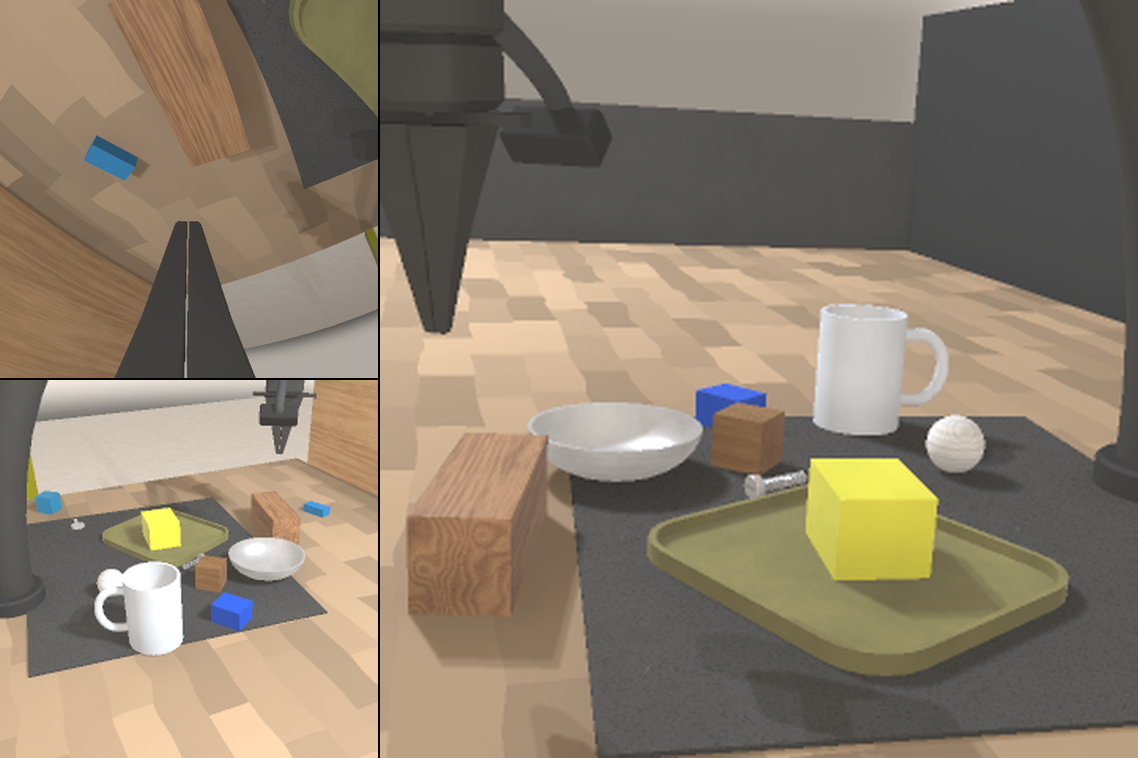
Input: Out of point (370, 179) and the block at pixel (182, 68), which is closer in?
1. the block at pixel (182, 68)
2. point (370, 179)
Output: 1
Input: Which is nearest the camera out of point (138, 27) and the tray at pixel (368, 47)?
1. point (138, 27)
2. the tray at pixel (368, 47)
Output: 1
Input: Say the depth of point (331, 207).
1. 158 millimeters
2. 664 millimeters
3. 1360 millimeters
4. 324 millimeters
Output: 4
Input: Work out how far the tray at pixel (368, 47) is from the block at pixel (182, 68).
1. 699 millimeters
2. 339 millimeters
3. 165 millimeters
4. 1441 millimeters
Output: 3
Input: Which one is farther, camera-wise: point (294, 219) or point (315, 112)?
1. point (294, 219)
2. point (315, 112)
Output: 1
